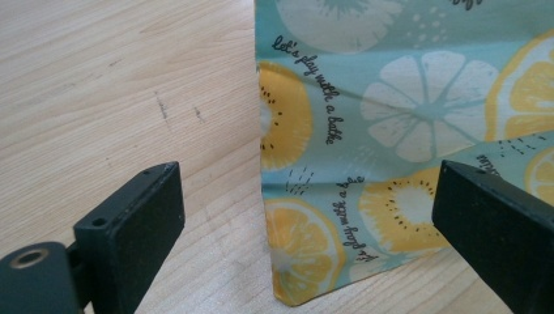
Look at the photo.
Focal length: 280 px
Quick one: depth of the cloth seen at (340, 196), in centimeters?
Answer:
About 14.9 centimeters.
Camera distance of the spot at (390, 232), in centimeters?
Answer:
About 13.4 centimeters.
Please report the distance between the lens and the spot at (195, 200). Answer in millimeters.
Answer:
About 158 millimeters.
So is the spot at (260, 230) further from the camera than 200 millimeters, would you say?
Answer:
No.
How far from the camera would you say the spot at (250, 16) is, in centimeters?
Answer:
About 24.3 centimeters.
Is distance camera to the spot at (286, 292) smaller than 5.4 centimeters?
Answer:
No.
